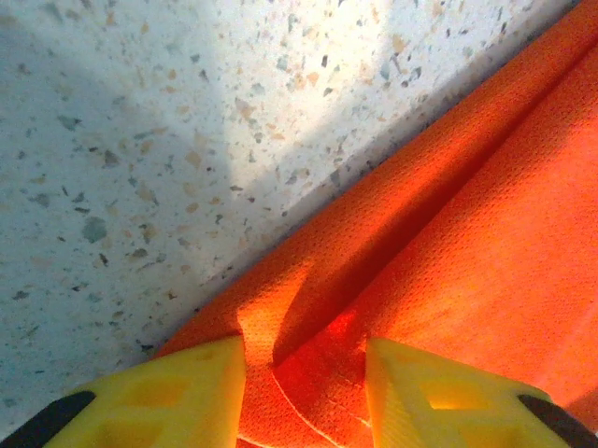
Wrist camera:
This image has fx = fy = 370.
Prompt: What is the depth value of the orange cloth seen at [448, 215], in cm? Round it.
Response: It's 10cm away.

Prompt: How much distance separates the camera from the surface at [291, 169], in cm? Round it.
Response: Looks like 8cm.

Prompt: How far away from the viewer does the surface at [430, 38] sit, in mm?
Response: I'd say 88mm.

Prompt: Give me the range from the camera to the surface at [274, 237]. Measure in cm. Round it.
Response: Around 9cm.

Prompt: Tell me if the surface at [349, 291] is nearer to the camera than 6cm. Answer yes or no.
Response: No

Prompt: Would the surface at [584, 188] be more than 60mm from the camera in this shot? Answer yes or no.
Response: Yes

